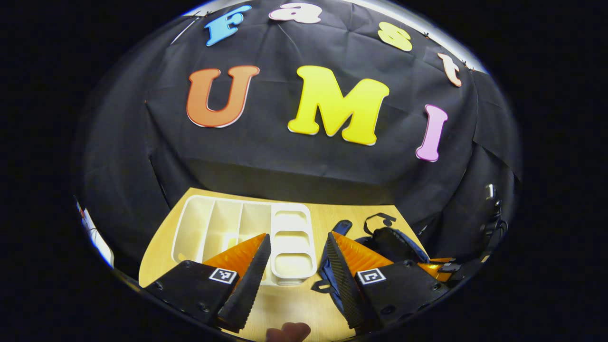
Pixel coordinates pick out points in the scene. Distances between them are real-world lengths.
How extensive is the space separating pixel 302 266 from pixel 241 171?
0.486 metres

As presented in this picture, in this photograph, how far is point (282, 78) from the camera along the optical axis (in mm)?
431

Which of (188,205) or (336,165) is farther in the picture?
(336,165)

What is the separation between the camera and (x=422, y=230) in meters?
0.566

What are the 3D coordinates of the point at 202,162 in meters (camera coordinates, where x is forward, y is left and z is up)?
(0.578, 0.460, 0.055)

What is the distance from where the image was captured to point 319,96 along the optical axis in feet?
1.522

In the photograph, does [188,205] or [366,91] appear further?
[366,91]

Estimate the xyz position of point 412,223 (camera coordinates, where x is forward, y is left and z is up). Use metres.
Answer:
(0.594, -0.573, -0.302)

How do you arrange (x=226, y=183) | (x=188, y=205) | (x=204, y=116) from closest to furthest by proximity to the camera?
(x=188, y=205) → (x=204, y=116) → (x=226, y=183)

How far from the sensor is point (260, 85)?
43.8 centimetres

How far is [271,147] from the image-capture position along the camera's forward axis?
564 millimetres

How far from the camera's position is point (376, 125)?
0.506m

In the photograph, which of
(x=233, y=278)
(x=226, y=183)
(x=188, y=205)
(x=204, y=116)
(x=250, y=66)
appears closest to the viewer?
(x=233, y=278)

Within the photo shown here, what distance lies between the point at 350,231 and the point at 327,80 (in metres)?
0.668

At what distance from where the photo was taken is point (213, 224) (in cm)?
36.7

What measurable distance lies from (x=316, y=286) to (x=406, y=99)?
0.816 meters

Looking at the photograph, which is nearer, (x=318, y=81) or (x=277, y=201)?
(x=318, y=81)

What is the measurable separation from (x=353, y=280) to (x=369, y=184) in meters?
0.644

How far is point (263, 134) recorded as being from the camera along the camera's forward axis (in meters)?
0.535

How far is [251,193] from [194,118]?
0.467 m

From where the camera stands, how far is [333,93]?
45.7cm

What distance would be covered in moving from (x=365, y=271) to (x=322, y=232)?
20.65 inches

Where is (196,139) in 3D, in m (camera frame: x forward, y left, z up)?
(0.521, 0.465, 0.167)
